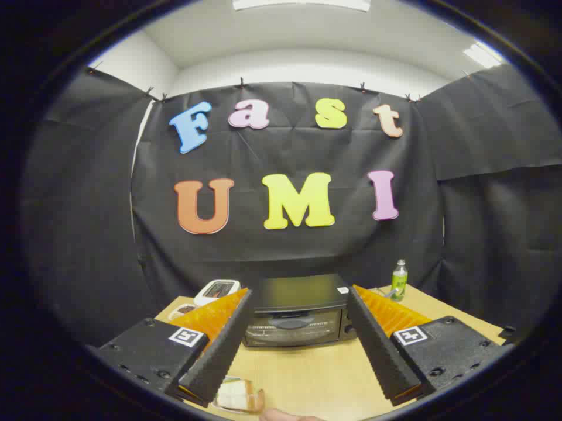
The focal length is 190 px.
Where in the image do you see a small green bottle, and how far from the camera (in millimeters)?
(400,279), 576 millimeters

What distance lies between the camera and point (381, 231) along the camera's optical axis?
89.1cm

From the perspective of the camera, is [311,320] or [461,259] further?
[461,259]

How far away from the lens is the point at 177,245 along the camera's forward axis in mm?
855

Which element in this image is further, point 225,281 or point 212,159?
point 212,159

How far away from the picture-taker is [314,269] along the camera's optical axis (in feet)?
2.839

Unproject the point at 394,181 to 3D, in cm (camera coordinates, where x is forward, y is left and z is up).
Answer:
(91.7, -61.9, 19.2)

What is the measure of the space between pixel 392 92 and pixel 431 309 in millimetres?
1592

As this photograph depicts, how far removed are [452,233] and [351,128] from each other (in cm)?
95.3

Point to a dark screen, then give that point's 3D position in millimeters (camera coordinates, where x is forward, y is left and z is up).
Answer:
(217, 290), at (568, 220, -302)

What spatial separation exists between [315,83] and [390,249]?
4.194ft

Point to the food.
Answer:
[239, 396]

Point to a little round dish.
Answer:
(182, 310)

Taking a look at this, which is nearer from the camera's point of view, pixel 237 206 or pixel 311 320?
pixel 311 320

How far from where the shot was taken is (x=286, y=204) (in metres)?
0.919

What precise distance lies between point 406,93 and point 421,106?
8.81 inches

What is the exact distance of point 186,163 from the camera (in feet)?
3.041

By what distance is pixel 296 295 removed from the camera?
1.539ft

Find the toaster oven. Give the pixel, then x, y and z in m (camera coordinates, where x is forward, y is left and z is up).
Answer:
(296, 316), at (0.386, -0.030, -0.284)

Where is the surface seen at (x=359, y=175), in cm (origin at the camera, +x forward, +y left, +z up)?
(93.5, -41.0, 21.9)

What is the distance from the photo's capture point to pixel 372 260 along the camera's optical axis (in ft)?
2.864

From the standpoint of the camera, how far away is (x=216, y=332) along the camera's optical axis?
0.076 meters
